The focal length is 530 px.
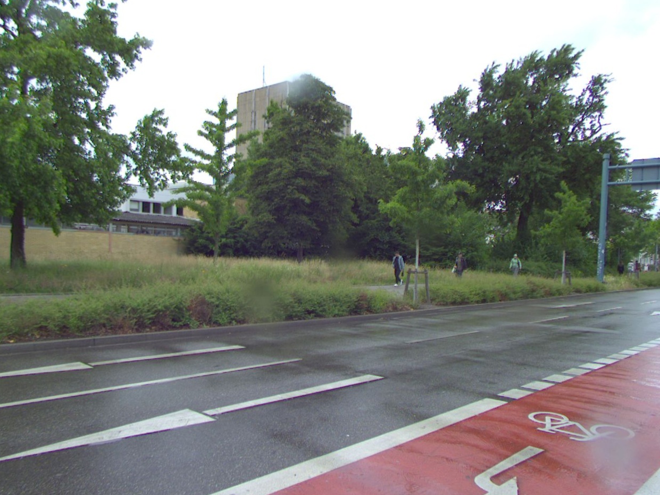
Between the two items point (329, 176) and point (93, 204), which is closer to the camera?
point (93, 204)

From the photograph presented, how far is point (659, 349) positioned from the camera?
10.6 metres

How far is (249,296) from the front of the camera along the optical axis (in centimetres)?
1193

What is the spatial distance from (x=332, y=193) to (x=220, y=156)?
714cm

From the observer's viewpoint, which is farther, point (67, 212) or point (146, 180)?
point (146, 180)

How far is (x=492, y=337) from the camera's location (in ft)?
37.3

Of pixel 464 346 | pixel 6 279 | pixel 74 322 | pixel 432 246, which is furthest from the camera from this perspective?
pixel 432 246

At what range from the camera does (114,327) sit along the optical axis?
9466 mm

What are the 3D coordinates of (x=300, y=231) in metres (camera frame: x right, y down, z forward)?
(-1.69, -0.88, 29.18)

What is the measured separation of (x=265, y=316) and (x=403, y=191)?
800 centimetres

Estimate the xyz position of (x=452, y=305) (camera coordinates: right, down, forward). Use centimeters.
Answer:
(402, 186, 1809)

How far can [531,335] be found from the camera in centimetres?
1194

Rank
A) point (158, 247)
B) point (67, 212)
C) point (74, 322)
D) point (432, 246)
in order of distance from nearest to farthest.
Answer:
1. point (74, 322)
2. point (67, 212)
3. point (158, 247)
4. point (432, 246)

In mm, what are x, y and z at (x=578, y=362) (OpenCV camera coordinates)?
(3845, 1739, 8723)

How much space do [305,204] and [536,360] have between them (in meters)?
24.0

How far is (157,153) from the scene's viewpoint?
21.0m

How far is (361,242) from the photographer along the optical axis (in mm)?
39758

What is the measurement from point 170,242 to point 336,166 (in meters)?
13.0

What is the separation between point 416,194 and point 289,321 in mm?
7559

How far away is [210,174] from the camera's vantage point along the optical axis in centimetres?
2391

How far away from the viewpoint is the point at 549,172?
41.4 m

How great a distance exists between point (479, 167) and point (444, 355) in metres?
38.2

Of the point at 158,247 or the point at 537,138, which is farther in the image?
the point at 537,138
